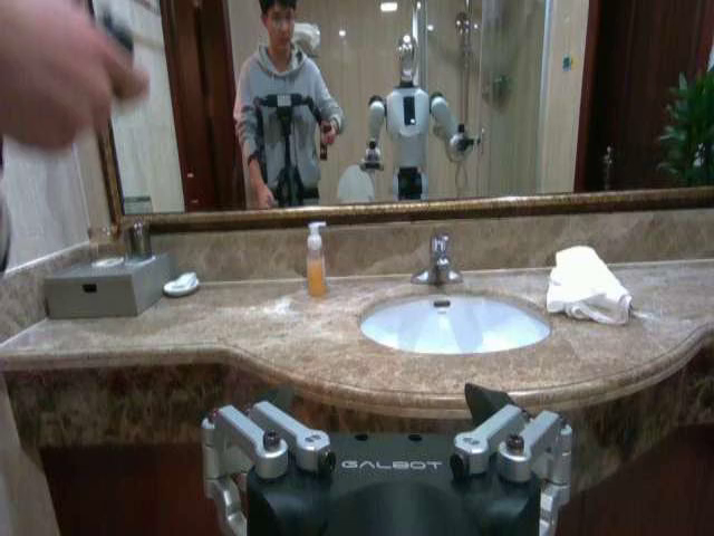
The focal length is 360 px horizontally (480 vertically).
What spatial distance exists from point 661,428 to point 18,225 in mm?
1294

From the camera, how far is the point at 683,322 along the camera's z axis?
64.3 cm

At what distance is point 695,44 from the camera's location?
1.273 m

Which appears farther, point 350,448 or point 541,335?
point 541,335

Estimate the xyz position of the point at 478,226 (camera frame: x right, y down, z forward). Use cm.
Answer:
(29.0, -8.5, 92.1)

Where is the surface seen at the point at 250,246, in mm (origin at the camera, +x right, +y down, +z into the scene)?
(-300, -48, 941)

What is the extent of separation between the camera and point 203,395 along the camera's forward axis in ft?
2.319

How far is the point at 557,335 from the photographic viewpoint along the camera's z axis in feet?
2.070

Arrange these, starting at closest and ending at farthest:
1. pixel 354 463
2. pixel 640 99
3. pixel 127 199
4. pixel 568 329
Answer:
pixel 354 463
pixel 568 329
pixel 127 199
pixel 640 99

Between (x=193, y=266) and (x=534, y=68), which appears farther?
(x=534, y=68)

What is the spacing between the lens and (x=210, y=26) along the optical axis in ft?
6.022

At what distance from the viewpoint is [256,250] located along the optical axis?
3.095ft

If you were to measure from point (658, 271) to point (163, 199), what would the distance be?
1.491m

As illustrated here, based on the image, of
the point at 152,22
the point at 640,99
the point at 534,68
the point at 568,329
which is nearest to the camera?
the point at 568,329

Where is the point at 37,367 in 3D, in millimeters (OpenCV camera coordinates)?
(-635, 142, 688)

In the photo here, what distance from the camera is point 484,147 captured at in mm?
2540

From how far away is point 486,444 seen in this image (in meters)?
0.114

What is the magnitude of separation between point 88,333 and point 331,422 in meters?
0.562

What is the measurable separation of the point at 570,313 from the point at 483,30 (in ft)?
7.864

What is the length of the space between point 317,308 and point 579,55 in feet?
6.004

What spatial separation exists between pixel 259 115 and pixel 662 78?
1.645 m

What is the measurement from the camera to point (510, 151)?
106.72 inches
